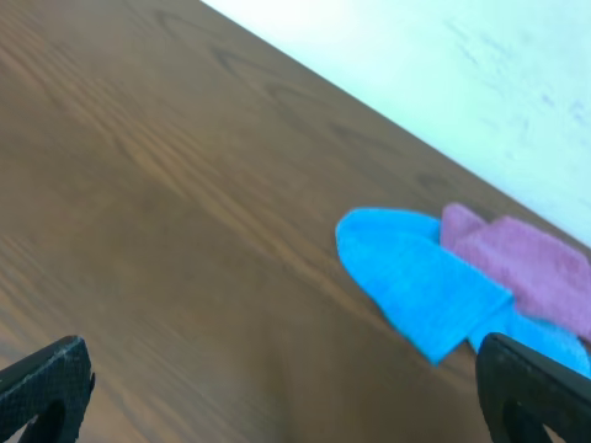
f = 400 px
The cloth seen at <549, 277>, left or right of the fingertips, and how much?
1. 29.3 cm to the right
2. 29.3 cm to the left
1.
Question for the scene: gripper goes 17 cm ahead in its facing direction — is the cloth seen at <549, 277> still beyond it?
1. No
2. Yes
2.
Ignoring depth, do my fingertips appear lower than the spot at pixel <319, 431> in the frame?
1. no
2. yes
1.
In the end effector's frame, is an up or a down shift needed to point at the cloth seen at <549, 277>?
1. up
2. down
2.
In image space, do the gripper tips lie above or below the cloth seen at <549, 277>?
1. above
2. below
2.
